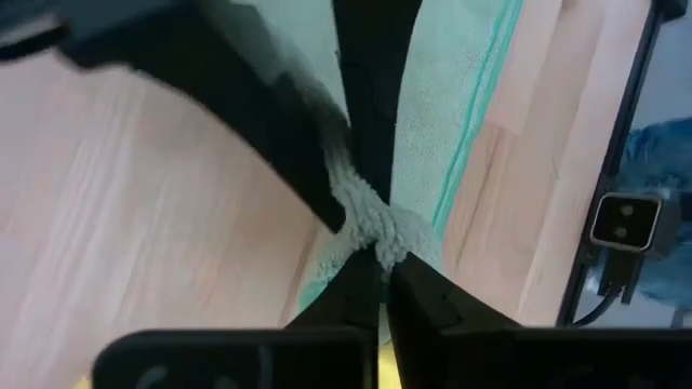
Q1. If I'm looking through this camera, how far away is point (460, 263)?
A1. Its depth is about 0.27 metres.

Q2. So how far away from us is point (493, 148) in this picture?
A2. It's roughly 0.27 metres from the lens.

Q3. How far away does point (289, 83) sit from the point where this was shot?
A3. Roughly 0.10 metres from the viewpoint.

